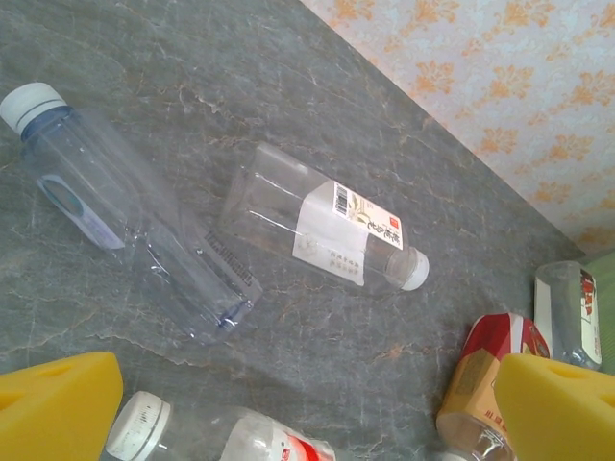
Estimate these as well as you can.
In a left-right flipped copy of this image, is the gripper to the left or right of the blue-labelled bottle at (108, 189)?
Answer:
left
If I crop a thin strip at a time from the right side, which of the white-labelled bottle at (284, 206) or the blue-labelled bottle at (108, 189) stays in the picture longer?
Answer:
the blue-labelled bottle
